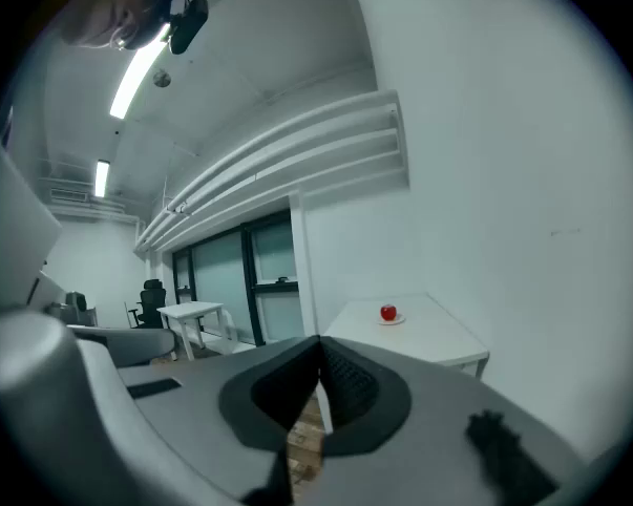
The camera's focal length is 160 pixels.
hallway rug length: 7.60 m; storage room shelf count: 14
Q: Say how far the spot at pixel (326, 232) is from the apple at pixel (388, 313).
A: ~85 centimetres
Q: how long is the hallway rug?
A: the hallway rug is 7.60 m long.
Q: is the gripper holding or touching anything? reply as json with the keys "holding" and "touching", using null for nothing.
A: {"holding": null, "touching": null}
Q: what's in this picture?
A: it's a fisheye view from a gripper in a white office-like room, with a red apple on a small white plate on a white table.
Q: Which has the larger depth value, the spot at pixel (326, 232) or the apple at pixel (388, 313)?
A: the spot at pixel (326, 232)
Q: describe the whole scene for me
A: a grey and black gripper fills the lower part of a wide fisheye view, with a white table beyond it that has a red fruit on a small white dish. further back there's another white table, a black office chair and dark-framed glass panels. white pipes run along the wall and bright strip lights hang from the ceiling.
